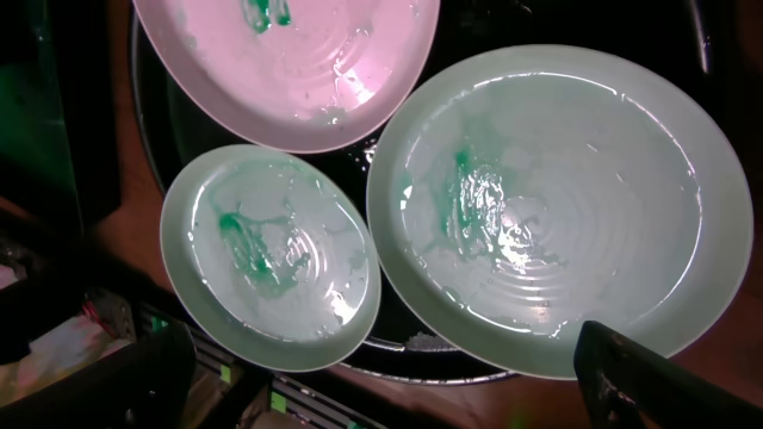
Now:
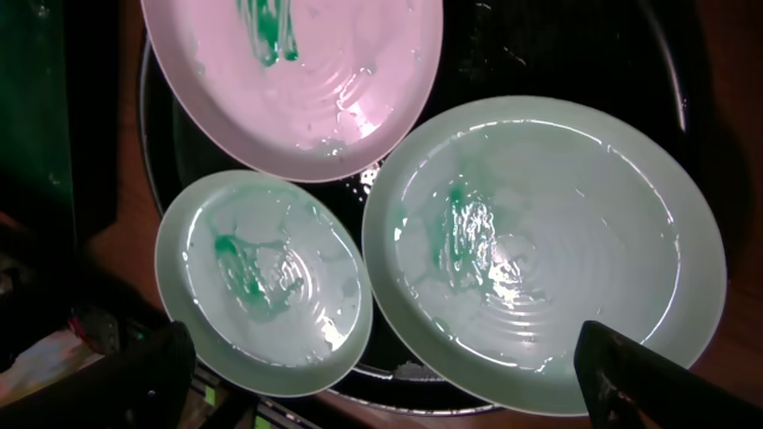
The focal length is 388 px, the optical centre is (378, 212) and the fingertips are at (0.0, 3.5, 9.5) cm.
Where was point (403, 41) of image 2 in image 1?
out of view
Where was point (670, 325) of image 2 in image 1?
[690, 285]
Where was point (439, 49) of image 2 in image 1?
[438, 2]
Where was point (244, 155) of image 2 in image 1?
[242, 129]
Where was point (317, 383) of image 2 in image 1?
[329, 357]
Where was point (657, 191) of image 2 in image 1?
[677, 140]
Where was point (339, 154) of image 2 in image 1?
[339, 122]
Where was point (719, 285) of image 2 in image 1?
[745, 238]
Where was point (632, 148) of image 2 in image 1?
[649, 95]
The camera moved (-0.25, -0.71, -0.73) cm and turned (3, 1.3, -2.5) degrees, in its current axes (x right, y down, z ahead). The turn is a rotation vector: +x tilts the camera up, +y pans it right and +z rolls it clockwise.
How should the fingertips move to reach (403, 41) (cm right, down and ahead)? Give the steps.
In image 1: out of view, so can't triangulate
Estimated depth ≈ 21.2 cm
Right of the camera ≈ 1.4 cm
Down from the camera ≈ -9.5 cm
From the fingertips = (right, down, depth) - fingertips = (1.4, -9.5, 21.2) - (0.0, 3.5, 9.5) = (1.4, -13.0, 11.7) cm
Would the fingertips close on that exact spot? no
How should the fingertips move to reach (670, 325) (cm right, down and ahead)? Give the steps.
In image 1: (690, 285)
Lens distortion: small
Corrected for the turn = (690, 285) rotated by (-3, -1.3, 2.5) degrees = (676, 318)
Shift in y = 318 - 325 = -7 px, too small to triangulate
Estimated depth ≈ 19.3 cm
Right of the camera ≈ 14.8 cm
Down from the camera ≈ 5.7 cm
From the fingertips = (right, down, depth) - fingertips = (14.8, 5.7, 19.3) - (0.0, 3.5, 9.5) = (14.8, 2.2, 9.8) cm
Would the fingertips close on that exact spot? no
